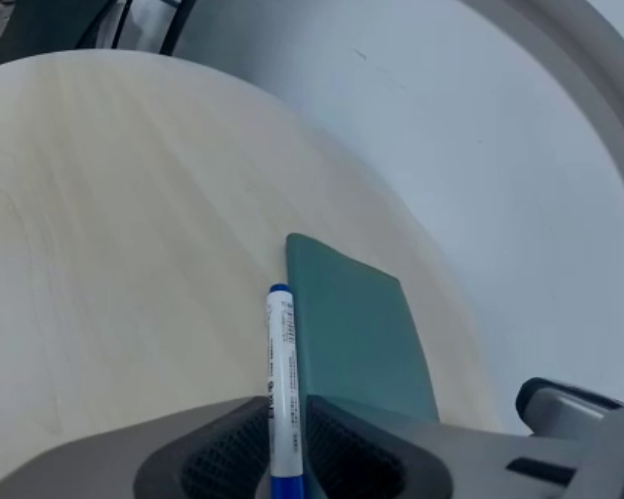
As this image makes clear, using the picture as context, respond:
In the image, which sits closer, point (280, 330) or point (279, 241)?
point (280, 330)

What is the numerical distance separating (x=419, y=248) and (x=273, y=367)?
18.33 inches

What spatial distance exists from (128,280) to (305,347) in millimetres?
108

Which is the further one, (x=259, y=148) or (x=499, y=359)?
(x=499, y=359)

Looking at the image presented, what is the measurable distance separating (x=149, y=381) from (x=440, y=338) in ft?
1.164

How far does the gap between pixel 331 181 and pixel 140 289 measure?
332 millimetres

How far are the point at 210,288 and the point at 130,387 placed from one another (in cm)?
7.1

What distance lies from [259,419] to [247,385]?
2.6 cm

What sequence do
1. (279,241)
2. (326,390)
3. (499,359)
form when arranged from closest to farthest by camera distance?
(326,390) < (279,241) < (499,359)

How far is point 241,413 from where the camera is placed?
7.5cm

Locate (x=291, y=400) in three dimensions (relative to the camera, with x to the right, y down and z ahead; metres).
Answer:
(-0.010, 0.080, 0.105)

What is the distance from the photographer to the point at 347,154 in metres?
0.629

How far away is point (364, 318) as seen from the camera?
0.167 metres

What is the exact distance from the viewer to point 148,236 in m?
0.124

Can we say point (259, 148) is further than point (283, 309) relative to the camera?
Yes

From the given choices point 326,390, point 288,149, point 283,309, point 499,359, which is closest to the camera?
point 326,390

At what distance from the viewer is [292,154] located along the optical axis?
1.177 ft

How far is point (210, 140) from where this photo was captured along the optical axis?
0.239 meters

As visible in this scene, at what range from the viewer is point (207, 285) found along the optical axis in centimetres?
13.0

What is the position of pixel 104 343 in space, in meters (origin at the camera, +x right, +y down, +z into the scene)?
(-0.095, 0.040, 0.076)

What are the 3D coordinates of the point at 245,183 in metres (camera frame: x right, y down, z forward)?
(-0.065, -0.068, 0.225)

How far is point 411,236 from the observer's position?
52.0 cm

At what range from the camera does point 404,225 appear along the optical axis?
52.7 cm
